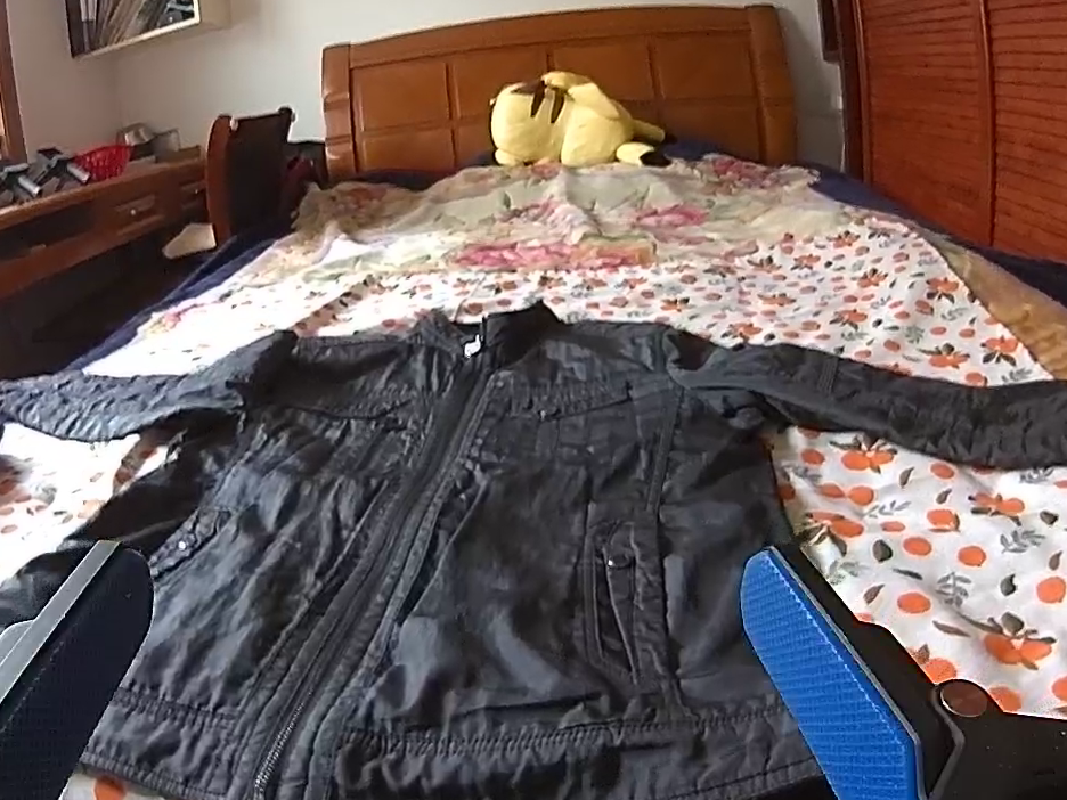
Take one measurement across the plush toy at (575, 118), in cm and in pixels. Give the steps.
Real span: about 37.3 cm
Edges: (491, 118), (634, 118)
Span in pixels = 634 - 491 = 143 px
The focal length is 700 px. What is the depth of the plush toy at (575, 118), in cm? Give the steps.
Distance from the camera = focal length * real span / span in pixels = 700 * 37.3 / 143 = 182.6 cm
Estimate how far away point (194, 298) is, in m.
1.226
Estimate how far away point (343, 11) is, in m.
2.024
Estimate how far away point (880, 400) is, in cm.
48.2
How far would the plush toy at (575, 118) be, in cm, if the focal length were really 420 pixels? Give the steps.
Distance from the camera = focal length * real span / span in pixels = 420 * 37.3 / 143 = 109.6 cm
